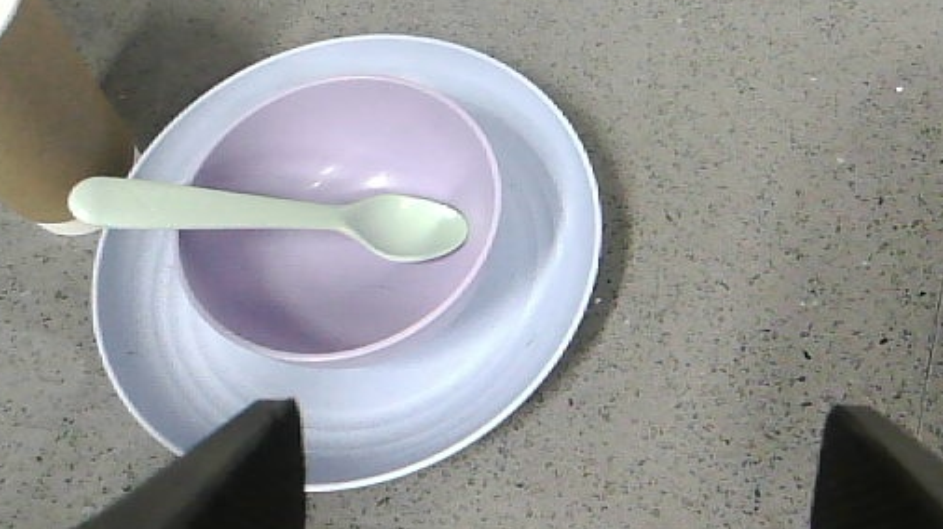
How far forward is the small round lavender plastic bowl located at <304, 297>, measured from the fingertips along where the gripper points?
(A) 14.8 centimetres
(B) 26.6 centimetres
B
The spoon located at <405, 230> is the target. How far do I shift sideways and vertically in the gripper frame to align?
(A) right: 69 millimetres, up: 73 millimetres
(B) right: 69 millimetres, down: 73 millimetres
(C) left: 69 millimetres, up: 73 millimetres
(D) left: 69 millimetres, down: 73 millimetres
D
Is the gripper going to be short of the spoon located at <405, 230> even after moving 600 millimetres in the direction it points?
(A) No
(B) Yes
A
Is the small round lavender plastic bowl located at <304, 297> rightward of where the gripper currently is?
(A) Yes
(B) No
B
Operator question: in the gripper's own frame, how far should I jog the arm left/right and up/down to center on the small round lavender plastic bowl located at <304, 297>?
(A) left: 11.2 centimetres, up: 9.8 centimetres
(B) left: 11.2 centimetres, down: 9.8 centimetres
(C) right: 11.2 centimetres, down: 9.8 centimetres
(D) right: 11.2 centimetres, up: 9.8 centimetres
B
